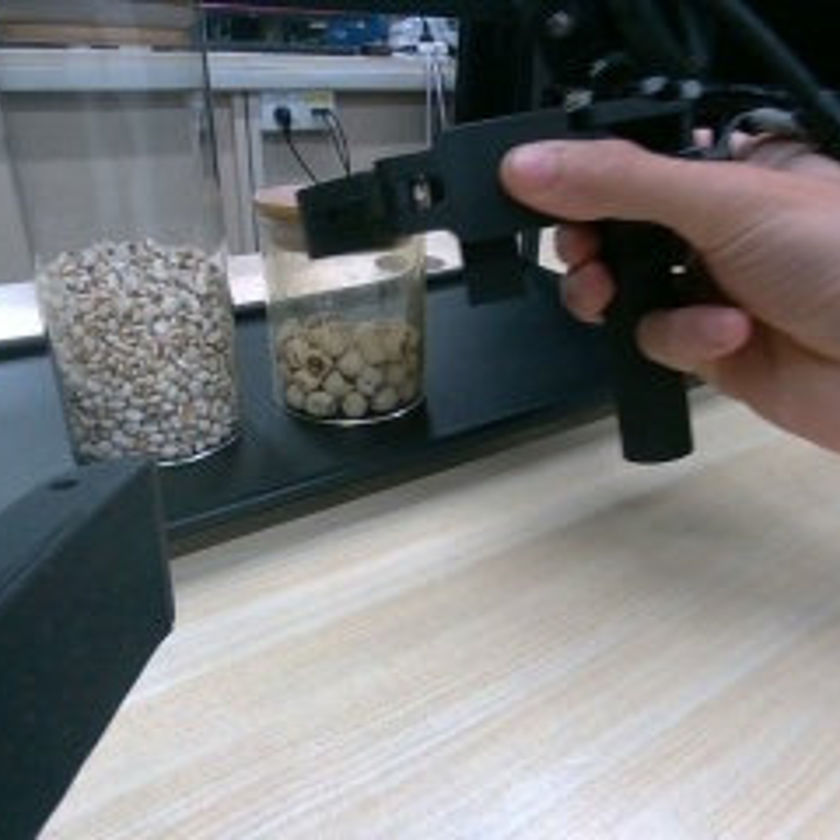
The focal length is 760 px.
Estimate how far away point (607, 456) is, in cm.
32.1
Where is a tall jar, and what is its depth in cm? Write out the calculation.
Position in the image: (99, 78)
Edges: (29, 238), (220, 215)
Size in pixels = √((220 - 29)² + (238 - 215)²) = 192 px
Actual size ≈ 6.1 cm
Distance from the camera = focal length · actual size / size in pixels = 760 · 6.1 / 192 = 24.1 cm
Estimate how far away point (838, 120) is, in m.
0.24
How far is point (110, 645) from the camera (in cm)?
8.0
